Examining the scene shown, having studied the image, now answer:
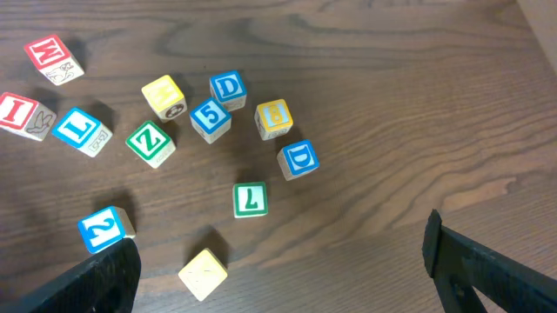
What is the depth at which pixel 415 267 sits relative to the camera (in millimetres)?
309

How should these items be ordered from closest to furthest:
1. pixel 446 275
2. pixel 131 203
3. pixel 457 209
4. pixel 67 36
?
pixel 446 275 < pixel 131 203 < pixel 67 36 < pixel 457 209

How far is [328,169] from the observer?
320mm

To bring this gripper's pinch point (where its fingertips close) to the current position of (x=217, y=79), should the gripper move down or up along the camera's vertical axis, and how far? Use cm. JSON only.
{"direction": "up", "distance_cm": 11.3}

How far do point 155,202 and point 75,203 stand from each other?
0.233ft

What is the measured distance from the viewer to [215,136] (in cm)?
29.0

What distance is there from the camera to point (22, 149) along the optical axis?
26.5 centimetres

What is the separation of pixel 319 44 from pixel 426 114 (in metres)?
0.167

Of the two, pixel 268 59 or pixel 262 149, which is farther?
pixel 268 59

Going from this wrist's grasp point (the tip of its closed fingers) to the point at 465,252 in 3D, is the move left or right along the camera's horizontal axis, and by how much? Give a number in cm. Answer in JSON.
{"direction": "right", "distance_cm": 5.2}

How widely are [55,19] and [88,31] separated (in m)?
0.036

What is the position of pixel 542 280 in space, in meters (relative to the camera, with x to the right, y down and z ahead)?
(0.058, 0.027, 0.061)

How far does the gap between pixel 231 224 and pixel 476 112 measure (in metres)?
0.361

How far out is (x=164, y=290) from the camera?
25.7cm

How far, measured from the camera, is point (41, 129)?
0.263 metres

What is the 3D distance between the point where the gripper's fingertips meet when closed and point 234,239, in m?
0.196

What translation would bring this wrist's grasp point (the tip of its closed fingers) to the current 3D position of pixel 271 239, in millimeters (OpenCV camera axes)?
(-4, 51, 193)

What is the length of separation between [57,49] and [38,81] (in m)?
0.046

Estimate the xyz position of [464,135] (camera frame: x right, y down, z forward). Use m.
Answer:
(0.250, -0.027, 0.372)

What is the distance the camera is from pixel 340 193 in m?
0.315

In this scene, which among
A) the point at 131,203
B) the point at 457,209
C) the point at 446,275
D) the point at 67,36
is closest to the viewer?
the point at 446,275

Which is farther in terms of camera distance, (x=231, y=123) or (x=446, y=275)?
(x=231, y=123)

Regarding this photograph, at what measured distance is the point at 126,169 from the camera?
279 mm

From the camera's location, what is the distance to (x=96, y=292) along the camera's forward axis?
0.073 metres

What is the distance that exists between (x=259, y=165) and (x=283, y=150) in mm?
37

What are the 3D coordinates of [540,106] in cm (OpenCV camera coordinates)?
(38.9, -7.2, 41.2)

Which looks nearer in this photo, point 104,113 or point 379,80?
point 104,113
